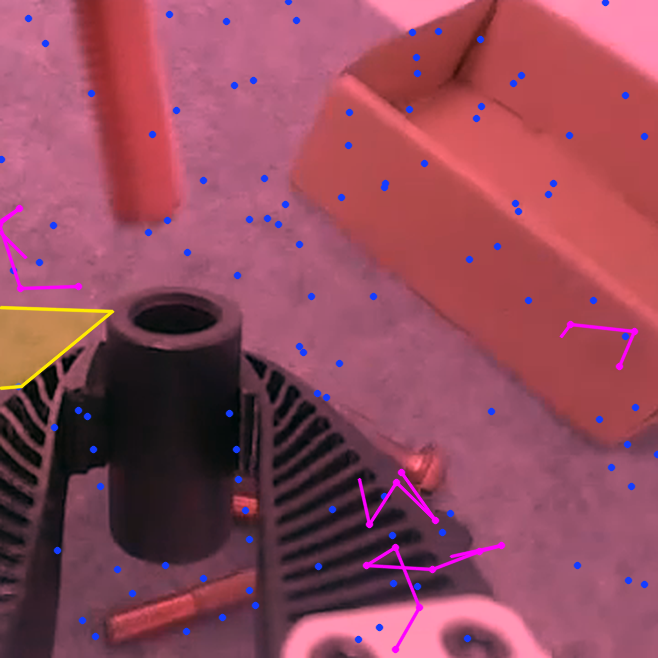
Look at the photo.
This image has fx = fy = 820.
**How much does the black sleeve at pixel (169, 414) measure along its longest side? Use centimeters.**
That's around 4.2 cm.

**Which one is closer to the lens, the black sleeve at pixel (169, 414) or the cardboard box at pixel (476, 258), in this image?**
The black sleeve, I think.

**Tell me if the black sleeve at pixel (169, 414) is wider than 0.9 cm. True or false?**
True.

